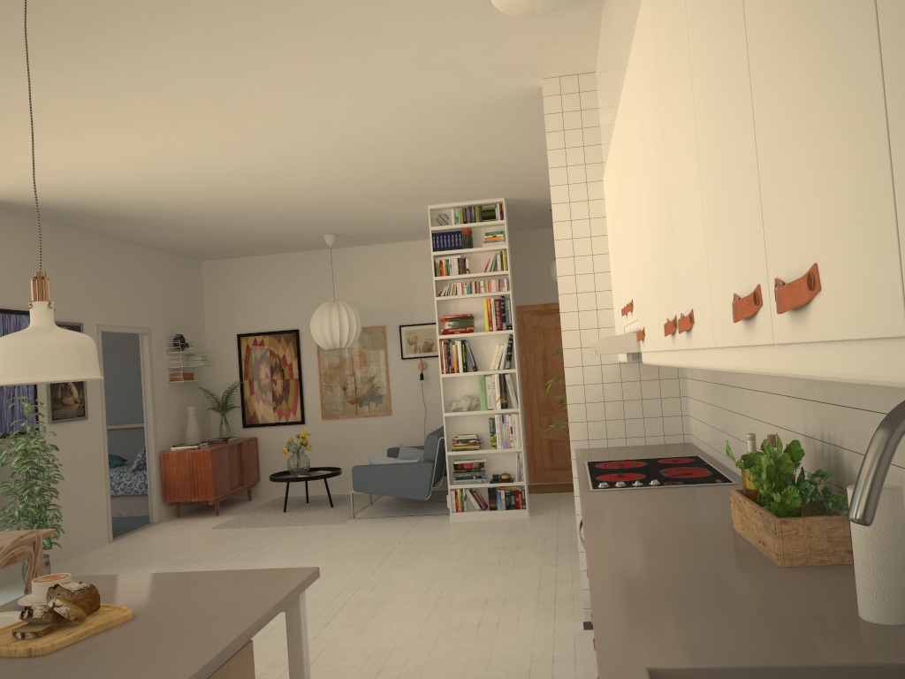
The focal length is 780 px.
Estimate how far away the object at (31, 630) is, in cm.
175.6
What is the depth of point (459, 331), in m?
7.257
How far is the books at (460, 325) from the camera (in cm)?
729.7
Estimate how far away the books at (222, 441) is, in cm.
895.0
